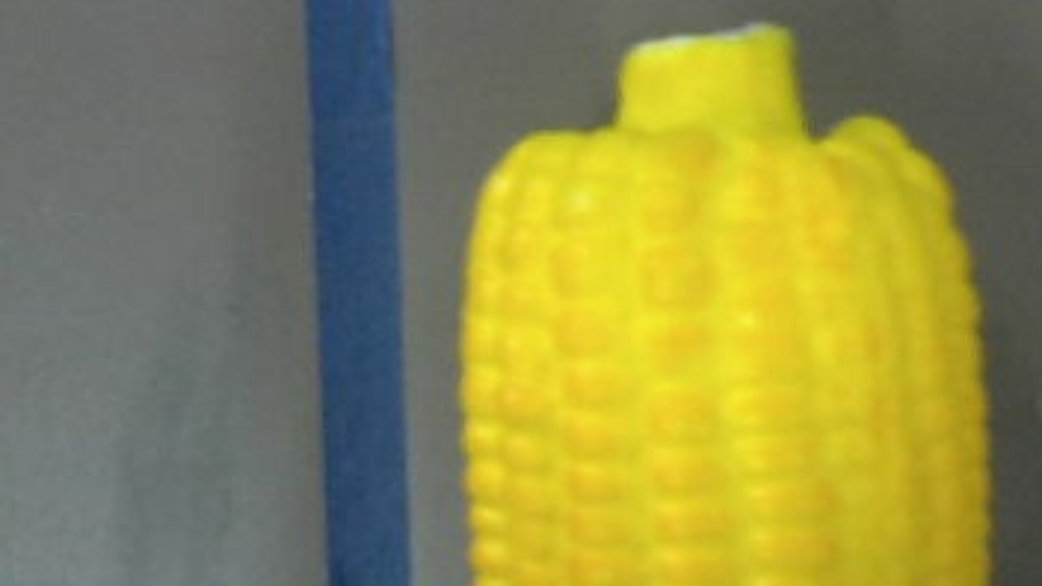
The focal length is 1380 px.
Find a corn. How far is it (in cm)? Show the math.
Position in the image: (726, 401)
Edges: (472, 523), (987, 523)
Apparent size = 987 − 472 = 515 px
Physical size ≈ 4.8 cm
Distance from the camera = focal length × physical size / apparent size = 1380 × 4.8 / 515 = 12.9 cm
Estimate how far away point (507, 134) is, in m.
0.16
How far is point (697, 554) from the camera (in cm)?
11.9
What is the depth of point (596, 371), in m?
0.12
